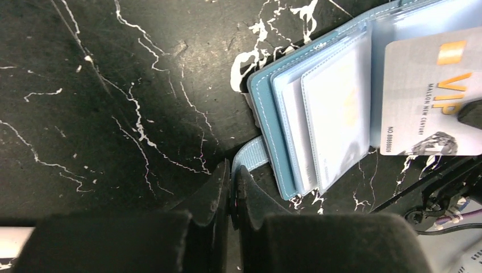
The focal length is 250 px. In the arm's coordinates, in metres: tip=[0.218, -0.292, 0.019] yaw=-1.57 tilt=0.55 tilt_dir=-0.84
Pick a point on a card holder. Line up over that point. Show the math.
Card holder: pixel (402, 19)
Going straight down, the gripper lands at: (230, 165)
Offset right in the picture ≈ 0.088 m
Offset up in the picture ≈ 0.080 m
Picture right, in the arm's axes = (cos(yaw), sin(yaw)) = (cos(-1.57), sin(-1.57)) = (0.001, -1.000)
Picture up, in the arm's axes = (-sin(yaw), cos(yaw)) = (1.000, 0.001)
Move = offset right × picture right + offset up × picture up = 0.088 × (0.001, -1.000) + 0.080 × (1.000, 0.001) = (0.080, -0.088) m
Goal = tip + move = (0.218, -0.292) + (0.080, -0.088) = (0.298, -0.380) m
Length of the move = √(0.080² + (-0.088)²) = 0.119 m
Lined up to begin with (within 0.02 m)? 0.119 ≥ 0.02, so no
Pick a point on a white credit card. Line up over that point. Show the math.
White credit card: pixel (432, 79)
Going straight down, the gripper lands at: (230, 165)
Offset right in the picture ≈ 0.099 m
Offset up in the picture ≈ 0.052 m
Picture right, in the arm's axes = (cos(yaw), sin(yaw)) = (cos(-1.57), sin(-1.57)) = (0.001, -1.000)
Picture up, in the arm's axes = (-sin(yaw), cos(yaw)) = (1.000, 0.001)
Move = offset right × picture right + offset up × picture up = 0.099 × (0.001, -1.000) + 0.052 × (1.000, 0.001) = (0.052, -0.099) m
Goal = tip + move = (0.218, -0.292) + (0.052, -0.099) = (0.270, -0.391) m
Length of the move = √(0.052² + (-0.099)²) = 0.112 m
Lined up to begin with (within 0.02 m)? 0.112 ≥ 0.02, so no
